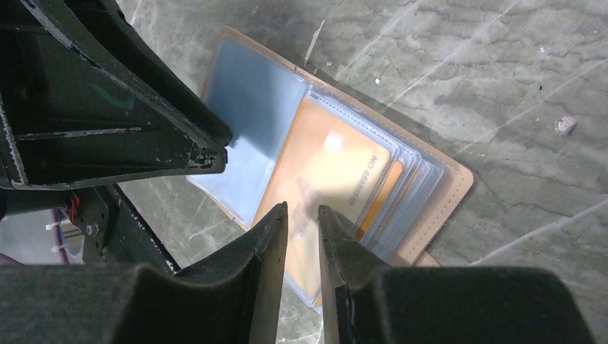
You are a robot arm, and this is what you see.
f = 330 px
Checking: how far is point (227, 88) from my camera right now?
Answer: 19.6 centimeters
Is the camera more than 30 centimeters away from point (480, 217)?
Answer: no
Depth reading at point (310, 326)?
Answer: 19.3 centimeters
Which is closer to where the photo was taken from, point (470, 91) or point (180, 212)?
Answer: point (470, 91)
nearer the camera? point (214, 116) or point (577, 207)
Answer: point (577, 207)
